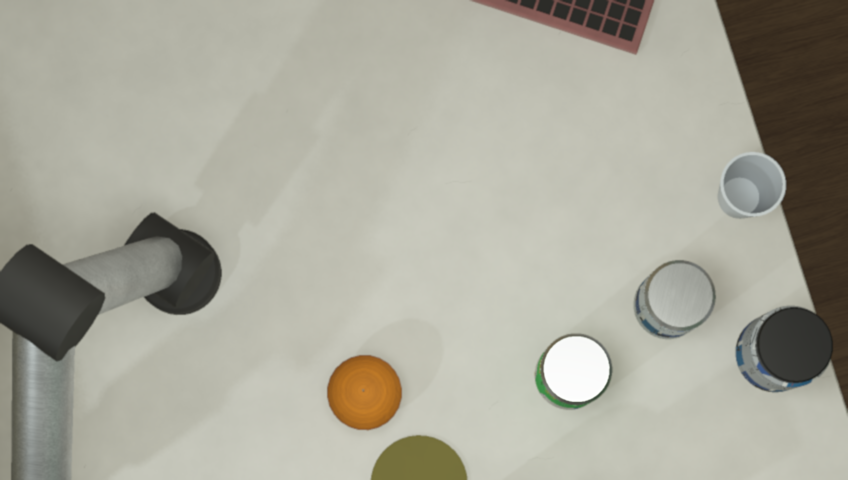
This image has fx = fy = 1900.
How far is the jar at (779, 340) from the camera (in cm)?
194.7
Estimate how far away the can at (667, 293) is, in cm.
195.4
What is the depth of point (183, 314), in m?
2.052
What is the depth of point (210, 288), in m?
2.031
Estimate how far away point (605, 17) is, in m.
2.092
